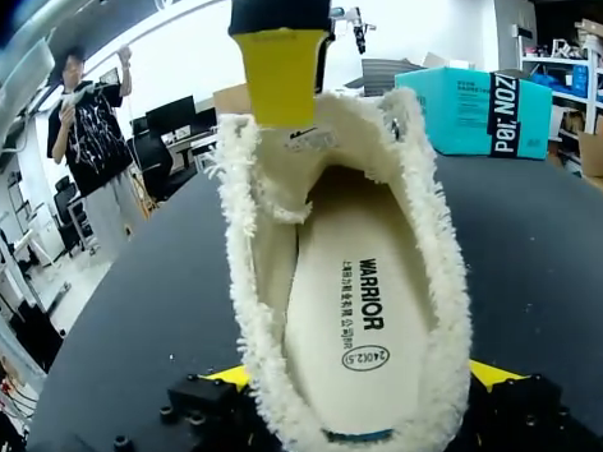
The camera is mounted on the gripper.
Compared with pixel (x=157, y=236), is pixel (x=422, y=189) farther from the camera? no
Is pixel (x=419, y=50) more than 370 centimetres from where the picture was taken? no
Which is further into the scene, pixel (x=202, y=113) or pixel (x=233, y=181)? pixel (x=202, y=113)
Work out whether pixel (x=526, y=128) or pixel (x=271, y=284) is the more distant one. pixel (x=526, y=128)
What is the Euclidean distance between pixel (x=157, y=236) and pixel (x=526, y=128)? 57.1 centimetres
